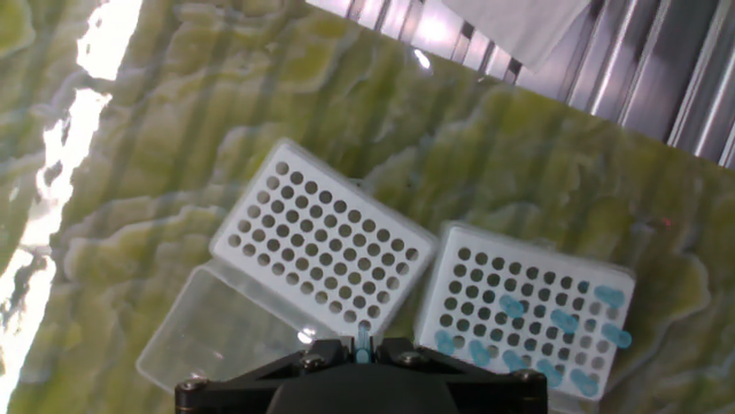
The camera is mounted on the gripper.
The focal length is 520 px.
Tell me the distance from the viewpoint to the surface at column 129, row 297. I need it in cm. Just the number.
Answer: 36.9
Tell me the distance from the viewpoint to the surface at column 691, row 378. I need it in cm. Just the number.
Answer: 36.9
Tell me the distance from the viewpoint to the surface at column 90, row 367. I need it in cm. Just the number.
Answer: 37.1
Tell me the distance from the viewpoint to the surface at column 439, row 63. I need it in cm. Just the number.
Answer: 36.2
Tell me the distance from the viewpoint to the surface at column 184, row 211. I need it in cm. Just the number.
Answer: 36.7
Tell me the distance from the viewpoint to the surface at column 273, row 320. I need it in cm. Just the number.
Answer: 36.8
